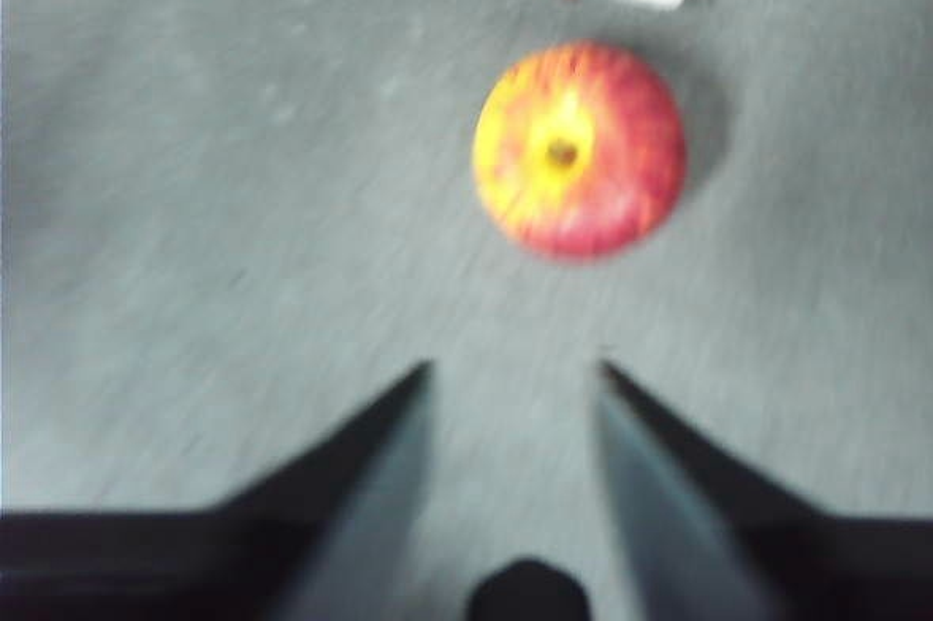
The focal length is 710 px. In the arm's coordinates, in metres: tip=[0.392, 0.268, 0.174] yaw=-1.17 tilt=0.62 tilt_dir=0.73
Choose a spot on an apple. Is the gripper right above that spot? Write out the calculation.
Apple: at (578, 149)
Spot straight below the gripper: (601, 383)
Error right in the image ~ 0.000 m
Error up in the image ~ 0.074 m
Image right, in the arm's axes = (cos(yaw), sin(yaw)) = (cos(-1.17), sin(-1.17)) = (0.390, -0.921)
Image up, in the arm's axes = (-sin(yaw), cos(yaw)) = (0.921, 0.390)
Move = error right * image right + error up * image up = 0.000 * (0.390, -0.921) + 0.074 * (0.921, 0.390) = (0.068, 0.029) m
Target = tip + move = (0.392, 0.268) + (0.068, 0.029) = (0.460, 0.297) m
Length of the move = sqrt(0.068**2 + 0.029**2) = 0.074 m
Lined up (within 0.02 m)? 0.074 >= 0.02, so no
